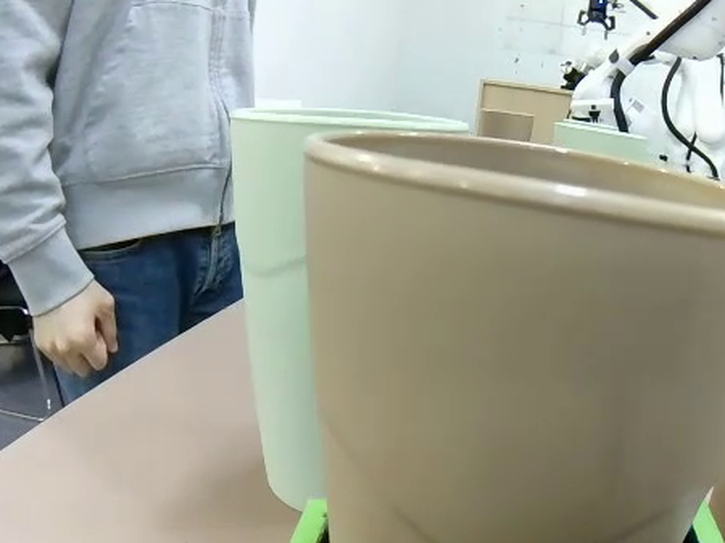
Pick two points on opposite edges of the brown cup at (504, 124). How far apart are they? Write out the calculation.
Physical size: about 8.4 cm
Endpoints: (479, 122), (532, 128)
Size in pixels = sqrt((532 - 479)^2 + (128 - 122)^2) = 53 px
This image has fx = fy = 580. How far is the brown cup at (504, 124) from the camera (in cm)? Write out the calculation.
Depth = focal length * physical size / size in pixels = 580 * 8.4 / 53 = 91.9 cm
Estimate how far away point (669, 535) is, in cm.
8.0
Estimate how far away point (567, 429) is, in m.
0.064
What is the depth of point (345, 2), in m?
2.487
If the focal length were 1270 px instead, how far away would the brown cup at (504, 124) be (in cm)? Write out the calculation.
Depth = focal length * physical size / size in pixels = 1270 * 8.4 / 53 = 201.3 cm
